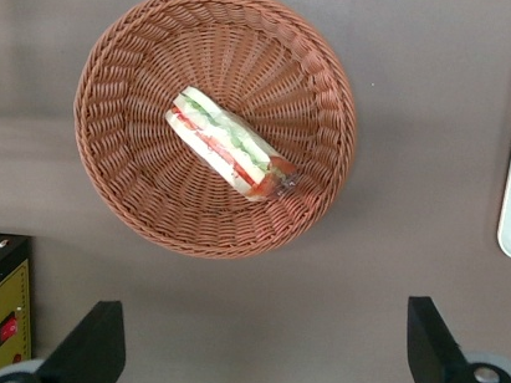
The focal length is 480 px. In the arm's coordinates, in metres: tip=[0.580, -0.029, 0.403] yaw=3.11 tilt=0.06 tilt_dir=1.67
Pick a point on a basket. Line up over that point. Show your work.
Basket: pixel (229, 41)
Going straight down, the gripper lands at: (282, 96)
Offset right in the picture ≈ -0.057 m
Offset up in the picture ≈ 0.061 m
Picture right, in the arm's axes = (cos(yaw), sin(yaw)) = (cos(3.11), sin(3.11)) = (-1.000, 0.032)
Picture up, in the arm's axes = (-sin(yaw), cos(yaw)) = (-0.032, -1.000)
Move = offset right × picture right + offset up × picture up = -0.057 × (-1.000, 0.032) + 0.061 × (-0.032, -1.000) = (0.055, -0.063) m
Target = tip + move = (0.580, -0.029) + (0.055, -0.063) = (0.635, -0.092) m
Length of the move = √(0.055² + (-0.063)²) = 0.084 m
Lined up before the move (within 0.02 m)? 0.084 ≥ 0.02, so no
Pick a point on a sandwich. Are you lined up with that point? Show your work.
Sandwich: pixel (218, 134)
Going straight down, the gripper lands at: (282, 96)
Offset right in the picture ≈ -0.063 m
Offset up in the picture ≈ -0.026 m
Picture right, in the arm's axes = (cos(yaw), sin(yaw)) = (cos(3.11), sin(3.11)) = (-1.000, 0.032)
Picture up, in the arm's axes = (-sin(yaw), cos(yaw)) = (-0.032, -1.000)
Move = offset right × picture right + offset up × picture up = -0.063 × (-1.000, 0.032) + (-0.026) × (-0.032, -1.000) = (0.064, 0.024) m
Target = tip + move = (0.580, -0.029) + (0.064, 0.024) = (0.644, -0.005) m
Length of the move = √(0.064² + 0.024²) = 0.068 m
Lined up (within 0.02 m)? 0.068 ≥ 0.02, so no
